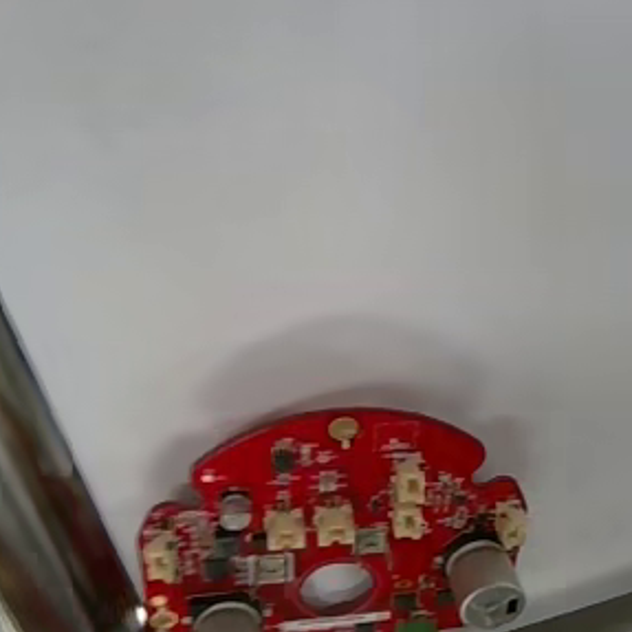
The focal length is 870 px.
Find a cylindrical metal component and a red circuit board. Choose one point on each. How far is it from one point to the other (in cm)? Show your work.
Cylindrical metal component: at (487, 584), depth ≈ 20.0 cm
Red circuit board: at (395, 496), depth ≈ 19.4 cm
Gap in the image plane ≈ 3.0 cm
Depth gap = 20.0 − 19.4 = 0.6 cm
Distance = √(gap in the image plane² + depth gap²) = √(3.0² + 0.6²) = 3.1 cm
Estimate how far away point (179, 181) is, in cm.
17.4
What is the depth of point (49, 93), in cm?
16.3
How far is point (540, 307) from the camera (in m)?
0.200
